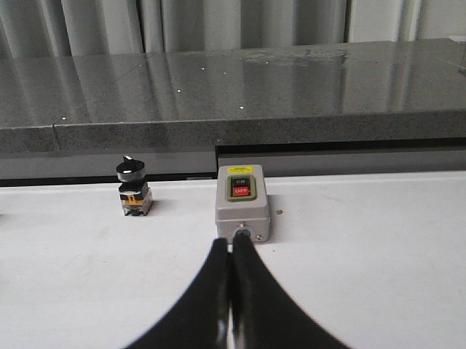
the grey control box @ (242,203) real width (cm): 5.5
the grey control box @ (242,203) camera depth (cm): 38.2
